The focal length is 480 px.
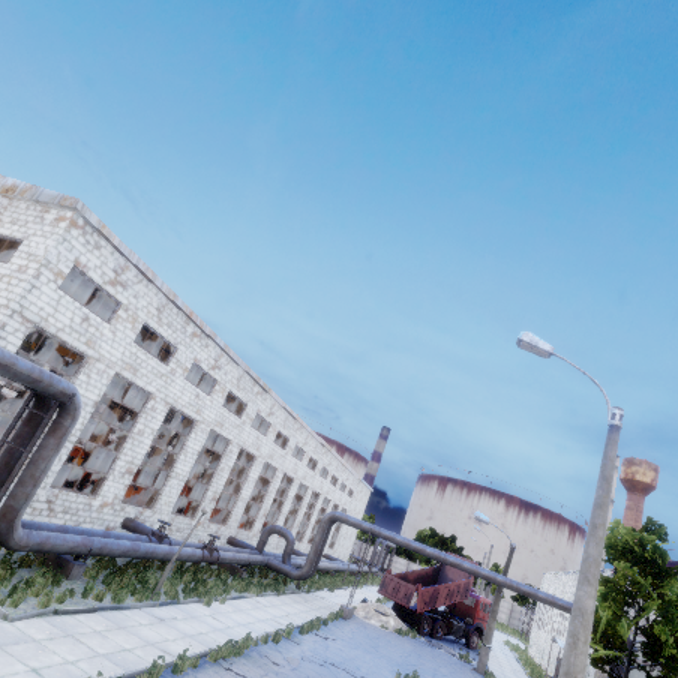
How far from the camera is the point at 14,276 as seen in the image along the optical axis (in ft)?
54.4

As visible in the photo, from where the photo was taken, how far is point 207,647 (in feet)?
46.8

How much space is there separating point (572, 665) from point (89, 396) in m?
18.6

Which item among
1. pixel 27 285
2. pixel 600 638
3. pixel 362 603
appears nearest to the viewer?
pixel 27 285

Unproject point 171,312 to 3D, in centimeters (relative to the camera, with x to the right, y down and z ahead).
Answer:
(-805, -121, 2318)

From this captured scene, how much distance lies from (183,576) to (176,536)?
717 cm

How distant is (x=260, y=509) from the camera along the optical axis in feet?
124

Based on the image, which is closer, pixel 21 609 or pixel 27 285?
pixel 21 609

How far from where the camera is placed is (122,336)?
2070cm

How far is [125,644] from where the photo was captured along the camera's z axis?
1214cm

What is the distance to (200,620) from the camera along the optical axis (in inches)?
652

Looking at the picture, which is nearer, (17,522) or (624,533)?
(17,522)

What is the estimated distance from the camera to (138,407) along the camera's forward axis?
24061 millimetres

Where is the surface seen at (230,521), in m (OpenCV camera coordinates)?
(-7.62, 12.85, 33.63)

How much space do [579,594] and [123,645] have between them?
1078cm

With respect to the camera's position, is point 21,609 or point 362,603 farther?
point 362,603

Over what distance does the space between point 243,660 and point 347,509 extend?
164 ft

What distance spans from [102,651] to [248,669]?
4455 mm

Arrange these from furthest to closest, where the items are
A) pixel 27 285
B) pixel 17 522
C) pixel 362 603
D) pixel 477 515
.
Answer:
pixel 362 603, pixel 477 515, pixel 27 285, pixel 17 522

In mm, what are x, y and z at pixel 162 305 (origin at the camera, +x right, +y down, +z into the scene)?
(-8231, -1522, 22509)

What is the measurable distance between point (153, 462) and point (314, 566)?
95.6ft

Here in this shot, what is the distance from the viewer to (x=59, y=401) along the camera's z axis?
1360 cm

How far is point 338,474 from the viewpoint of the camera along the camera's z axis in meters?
55.0
